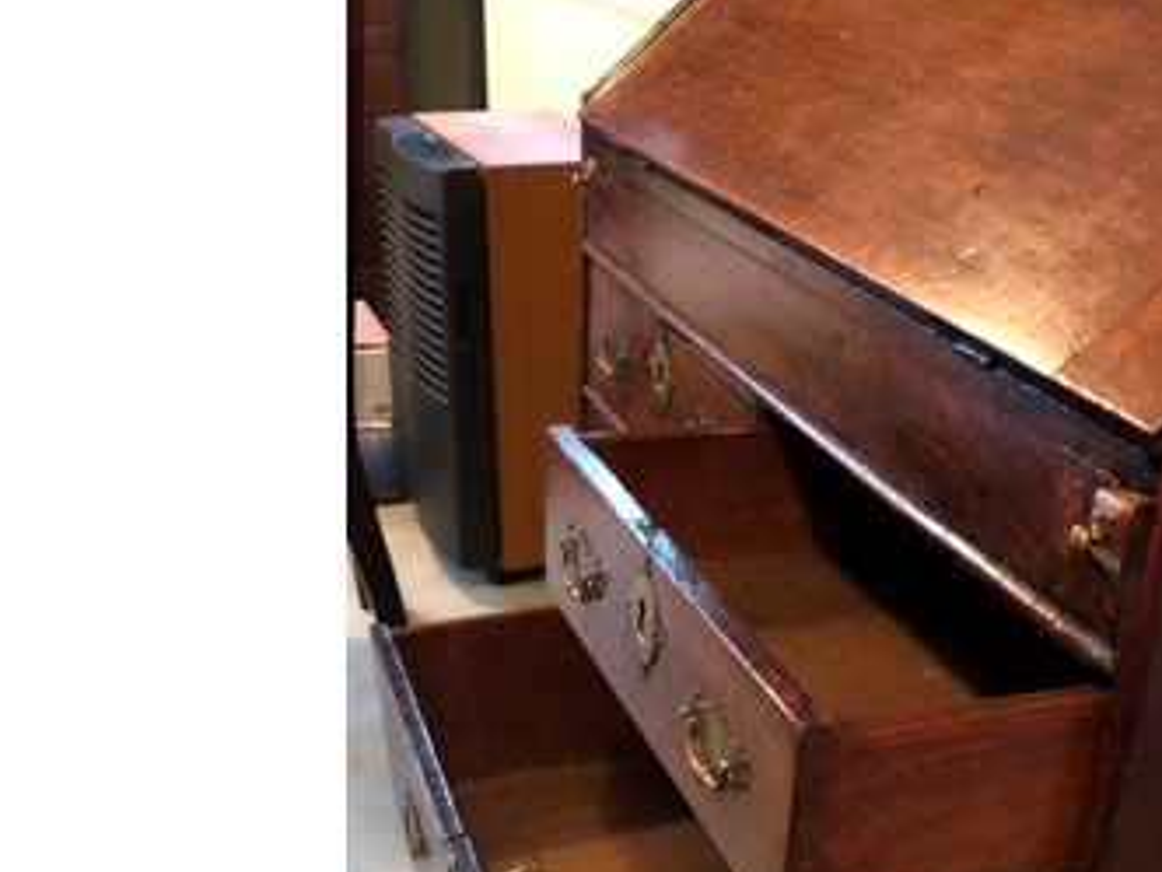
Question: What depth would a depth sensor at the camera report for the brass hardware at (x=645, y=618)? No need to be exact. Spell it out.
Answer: five feet

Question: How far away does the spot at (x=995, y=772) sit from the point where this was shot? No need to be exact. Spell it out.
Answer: five feet

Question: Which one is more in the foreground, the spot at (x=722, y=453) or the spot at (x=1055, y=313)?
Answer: the spot at (x=1055, y=313)

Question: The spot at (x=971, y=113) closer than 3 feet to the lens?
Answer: no

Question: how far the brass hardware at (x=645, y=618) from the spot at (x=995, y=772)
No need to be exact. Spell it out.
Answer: one foot

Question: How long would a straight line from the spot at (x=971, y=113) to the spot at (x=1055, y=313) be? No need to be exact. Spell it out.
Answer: one foot

